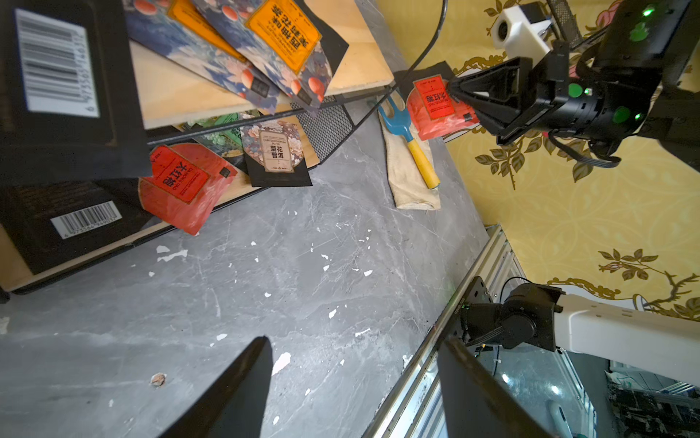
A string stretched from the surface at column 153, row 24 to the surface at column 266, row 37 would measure fifty-five millimetres.
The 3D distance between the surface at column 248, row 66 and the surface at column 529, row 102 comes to two hundred forty-one millimetres.
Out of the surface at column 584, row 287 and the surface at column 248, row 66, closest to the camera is the surface at column 248, row 66.
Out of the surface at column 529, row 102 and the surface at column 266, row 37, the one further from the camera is the surface at column 529, row 102.
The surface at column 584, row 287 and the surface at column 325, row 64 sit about seven hundred seventy-one millimetres from each other.
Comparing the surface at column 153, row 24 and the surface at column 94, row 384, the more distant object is the surface at column 94, row 384.
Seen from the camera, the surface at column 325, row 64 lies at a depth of one hundred seventy-seven millimetres.
